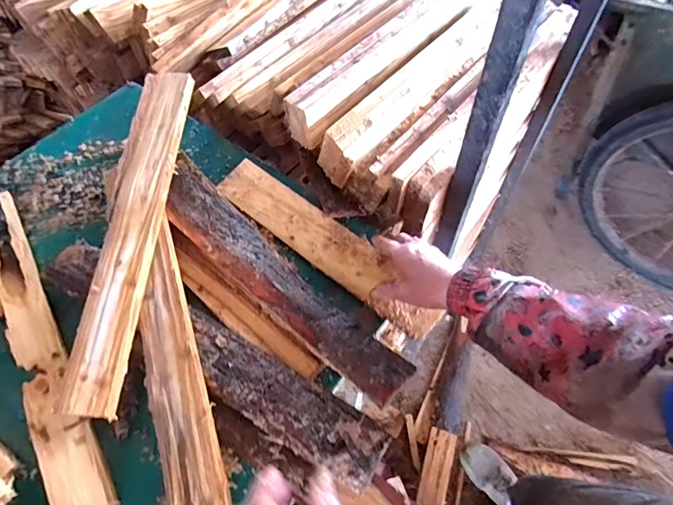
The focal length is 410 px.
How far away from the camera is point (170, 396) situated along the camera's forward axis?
46.2 cm

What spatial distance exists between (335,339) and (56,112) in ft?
5.920

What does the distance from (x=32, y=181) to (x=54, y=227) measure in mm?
113

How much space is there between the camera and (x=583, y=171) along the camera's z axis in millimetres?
1565

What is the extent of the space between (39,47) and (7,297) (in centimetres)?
104.3

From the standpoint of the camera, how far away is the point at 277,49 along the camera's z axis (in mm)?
802

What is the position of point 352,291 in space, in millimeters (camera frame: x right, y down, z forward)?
(21, 52, 561)

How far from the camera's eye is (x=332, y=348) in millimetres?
488

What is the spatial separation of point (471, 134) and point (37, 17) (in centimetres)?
123.0

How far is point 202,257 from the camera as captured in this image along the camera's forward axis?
1.903 feet

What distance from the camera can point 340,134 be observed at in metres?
0.579

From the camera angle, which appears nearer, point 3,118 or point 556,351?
point 556,351

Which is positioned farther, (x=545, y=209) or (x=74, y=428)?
(x=545, y=209)

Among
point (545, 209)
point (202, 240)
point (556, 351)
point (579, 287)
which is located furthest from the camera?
point (545, 209)

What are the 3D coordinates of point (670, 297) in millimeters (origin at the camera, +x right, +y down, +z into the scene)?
(1212, 164, 1505)

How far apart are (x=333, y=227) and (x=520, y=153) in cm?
61.8

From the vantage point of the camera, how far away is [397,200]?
0.577 metres

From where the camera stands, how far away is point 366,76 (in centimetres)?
65.7

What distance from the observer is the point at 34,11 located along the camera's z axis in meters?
1.092

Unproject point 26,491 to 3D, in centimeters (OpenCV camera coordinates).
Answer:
(-33.0, 25.4, 44.2)

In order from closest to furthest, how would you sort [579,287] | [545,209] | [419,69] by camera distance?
[419,69] < [579,287] < [545,209]

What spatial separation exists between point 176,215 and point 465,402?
1.117m

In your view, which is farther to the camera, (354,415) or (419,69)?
(419,69)
